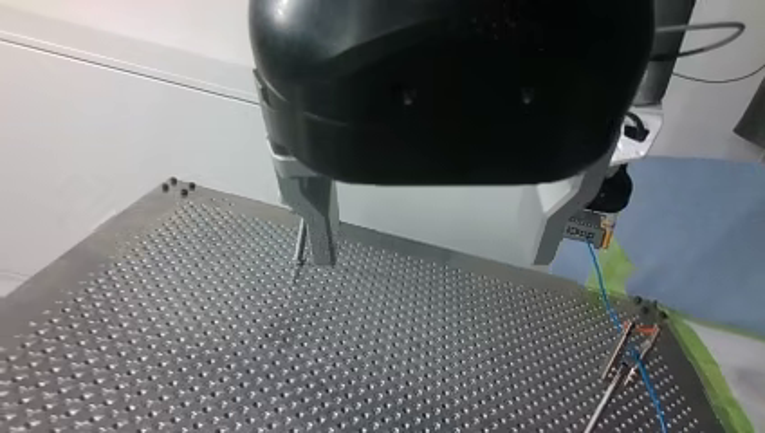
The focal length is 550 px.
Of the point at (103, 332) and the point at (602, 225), the point at (103, 332) is lower.
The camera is 40.1 cm above the tabletop.
